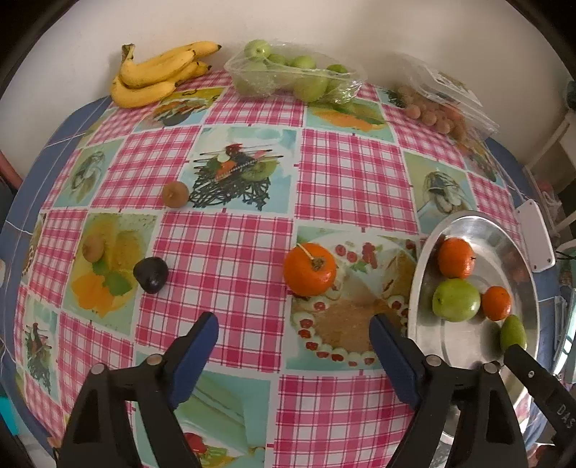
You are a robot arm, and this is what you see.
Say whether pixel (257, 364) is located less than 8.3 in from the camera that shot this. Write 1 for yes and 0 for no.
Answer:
1
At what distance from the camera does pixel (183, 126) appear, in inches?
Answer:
Depth: 8.8 in.
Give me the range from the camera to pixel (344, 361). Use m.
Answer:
Depth: 0.147 m.
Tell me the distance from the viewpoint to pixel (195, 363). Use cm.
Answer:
Looks like 7.6 cm.
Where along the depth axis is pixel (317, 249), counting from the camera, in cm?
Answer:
14.7 cm, roughly.
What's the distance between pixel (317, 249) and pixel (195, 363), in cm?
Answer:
10.2 cm or so.
